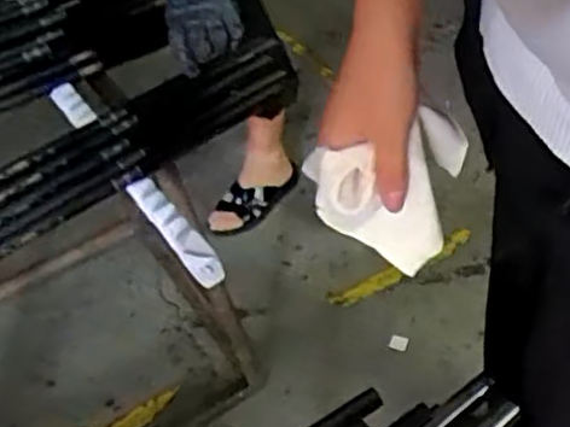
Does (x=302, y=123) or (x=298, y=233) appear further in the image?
(x=302, y=123)

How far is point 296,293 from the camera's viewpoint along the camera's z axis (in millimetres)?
1407

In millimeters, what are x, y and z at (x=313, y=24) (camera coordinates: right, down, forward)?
(80, -487, 2005)

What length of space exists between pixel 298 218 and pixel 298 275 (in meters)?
0.143

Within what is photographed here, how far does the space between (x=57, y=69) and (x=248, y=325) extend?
53.6 cm

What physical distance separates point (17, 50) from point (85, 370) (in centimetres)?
60.7

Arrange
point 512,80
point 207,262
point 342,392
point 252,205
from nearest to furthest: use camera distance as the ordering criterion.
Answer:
point 512,80 < point 207,262 < point 342,392 < point 252,205

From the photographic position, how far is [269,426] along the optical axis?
3.981 feet

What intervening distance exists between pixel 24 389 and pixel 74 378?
77 mm

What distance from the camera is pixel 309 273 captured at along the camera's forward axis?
4.656ft

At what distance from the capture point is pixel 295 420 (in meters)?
1.216

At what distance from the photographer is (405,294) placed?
4.492 ft

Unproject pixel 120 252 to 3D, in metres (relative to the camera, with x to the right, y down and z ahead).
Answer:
(-0.308, 0.078, 1.567)

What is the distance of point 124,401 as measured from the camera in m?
1.330

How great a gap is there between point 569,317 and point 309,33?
157.0cm

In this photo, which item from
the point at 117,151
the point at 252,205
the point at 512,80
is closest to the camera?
the point at 512,80

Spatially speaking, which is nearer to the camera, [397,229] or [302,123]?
[397,229]

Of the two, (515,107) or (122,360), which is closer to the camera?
(515,107)

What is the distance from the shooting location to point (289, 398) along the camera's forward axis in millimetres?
1245

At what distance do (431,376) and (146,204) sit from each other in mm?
623

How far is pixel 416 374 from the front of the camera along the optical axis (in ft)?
4.110

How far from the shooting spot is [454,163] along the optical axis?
0.565 m

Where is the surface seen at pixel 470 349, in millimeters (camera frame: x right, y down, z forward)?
(317, 234, 1265)
